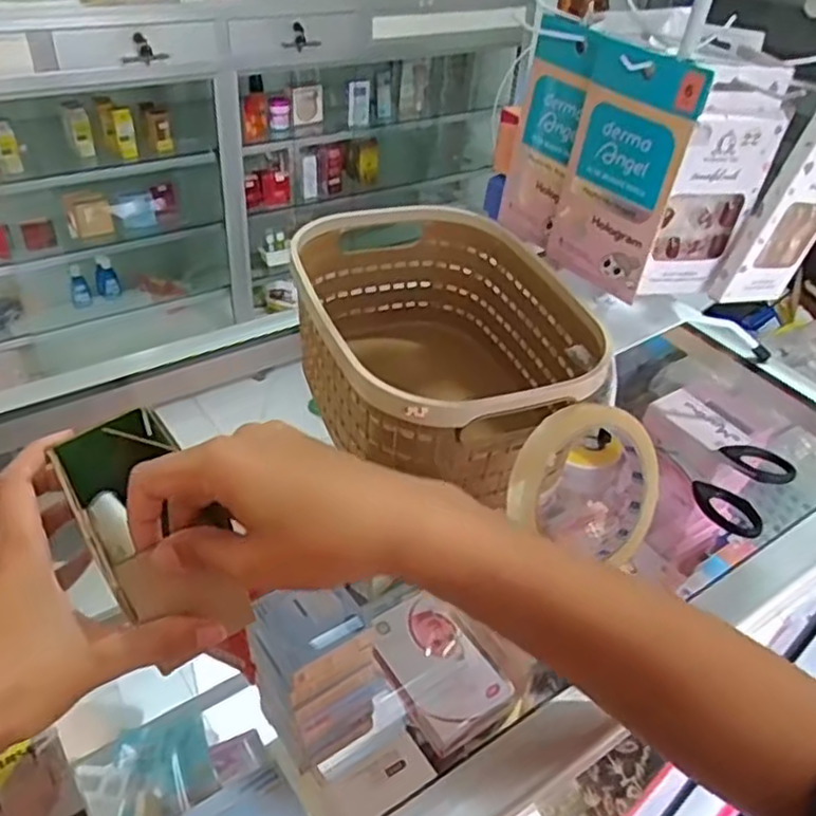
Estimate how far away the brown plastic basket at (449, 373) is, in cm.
48.0
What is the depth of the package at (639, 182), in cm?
45.2
